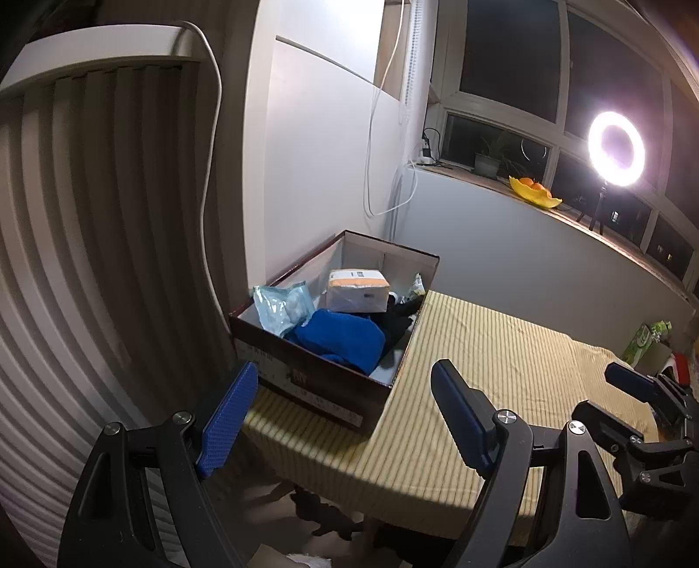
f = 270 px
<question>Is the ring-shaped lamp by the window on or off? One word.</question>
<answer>On</answer>
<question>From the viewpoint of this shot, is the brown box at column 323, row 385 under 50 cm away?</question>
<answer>Yep.</answer>
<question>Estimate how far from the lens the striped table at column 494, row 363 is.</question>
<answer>~36.9 cm.</answer>
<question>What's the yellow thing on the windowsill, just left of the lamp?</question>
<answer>A yellow bowl of orange fruit</answer>
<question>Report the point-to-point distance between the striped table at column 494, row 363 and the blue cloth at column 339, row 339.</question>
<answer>~25.8 cm.</answer>
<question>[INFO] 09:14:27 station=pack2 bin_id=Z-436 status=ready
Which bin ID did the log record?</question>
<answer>The log recorded bin ID Z-436.</answer>
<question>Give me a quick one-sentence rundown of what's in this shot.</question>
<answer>Dark gripper fingers face a table with a striped cloth, holding an open box of assorted items, next to a windowsill with a bright light at night.</answer>
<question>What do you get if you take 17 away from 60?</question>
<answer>You get 43</answer>
